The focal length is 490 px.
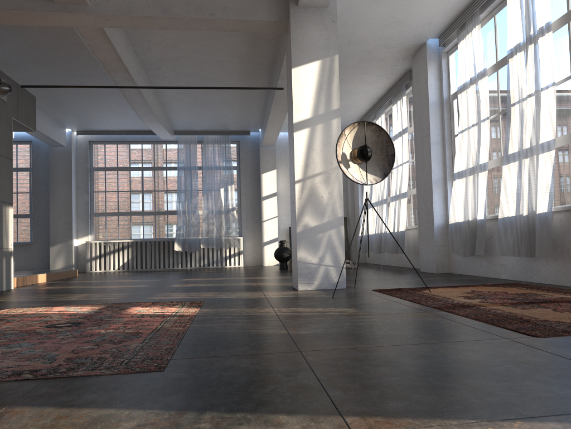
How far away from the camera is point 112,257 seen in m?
13.8

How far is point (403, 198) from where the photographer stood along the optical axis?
10278 mm

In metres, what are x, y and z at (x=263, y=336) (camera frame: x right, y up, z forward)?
(-0.25, -0.65, 2.90)

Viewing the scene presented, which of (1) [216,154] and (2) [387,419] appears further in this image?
(1) [216,154]

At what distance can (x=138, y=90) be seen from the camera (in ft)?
29.8

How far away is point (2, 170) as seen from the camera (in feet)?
24.6

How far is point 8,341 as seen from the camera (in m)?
2.98

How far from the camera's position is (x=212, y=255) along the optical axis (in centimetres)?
1423

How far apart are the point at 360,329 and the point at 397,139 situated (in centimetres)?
839

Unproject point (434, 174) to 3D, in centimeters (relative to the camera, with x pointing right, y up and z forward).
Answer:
(217, 86, 842)

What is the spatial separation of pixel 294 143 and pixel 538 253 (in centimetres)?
306

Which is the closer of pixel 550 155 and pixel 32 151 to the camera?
pixel 550 155

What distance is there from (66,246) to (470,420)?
46.3ft

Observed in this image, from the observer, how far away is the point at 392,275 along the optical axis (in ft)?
26.6

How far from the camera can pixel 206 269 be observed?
42.9ft

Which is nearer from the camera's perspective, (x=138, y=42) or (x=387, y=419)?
(x=387, y=419)

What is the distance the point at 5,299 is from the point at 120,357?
4.39 meters

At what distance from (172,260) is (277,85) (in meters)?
6.96

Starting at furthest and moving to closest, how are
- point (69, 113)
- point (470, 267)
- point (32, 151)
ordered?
point (32, 151) > point (69, 113) > point (470, 267)

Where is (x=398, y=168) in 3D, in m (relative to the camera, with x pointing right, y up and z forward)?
(1.98, 1.21, 10.59)

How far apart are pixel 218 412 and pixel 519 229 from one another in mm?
5268

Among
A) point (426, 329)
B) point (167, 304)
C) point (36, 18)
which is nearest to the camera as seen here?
point (426, 329)

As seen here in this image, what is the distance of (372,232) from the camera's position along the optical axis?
40.4 feet
